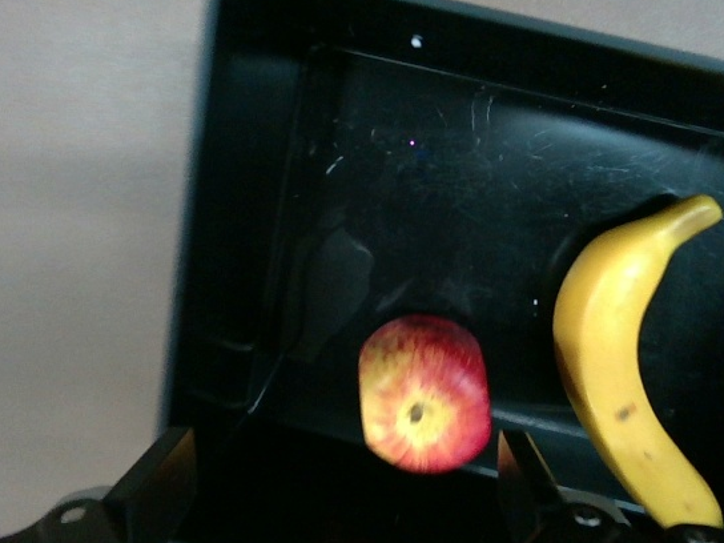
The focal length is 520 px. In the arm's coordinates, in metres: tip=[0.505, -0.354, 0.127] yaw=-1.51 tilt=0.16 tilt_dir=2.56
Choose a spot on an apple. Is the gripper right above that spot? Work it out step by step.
Apple: pixel (425, 393)
Where the gripper would land: (374, 355)
Offset right in the picture ≈ 0.023 m
Offset up in the picture ≈ -0.012 m
Picture right, in the arm's axes = (cos(yaw), sin(yaw)) = (cos(-1.51), sin(-1.51)) = (0.061, -0.998)
Picture up, in the arm's axes = (-sin(yaw), cos(yaw)) = (0.998, 0.061)
Move = offset right · picture right + offset up · picture up = 0.023 · (0.061, -0.998) + (-0.012) · (0.998, 0.061) = (-0.011, -0.024) m
Target = tip + move = (0.505, -0.354) + (-0.011, -0.024) = (0.494, -0.378) m
Distance to move = √((-0.011)² + (-0.024)²) = 0.026 m
Lined up (within 0.02 m)? 0.026 ≥ 0.02, so no
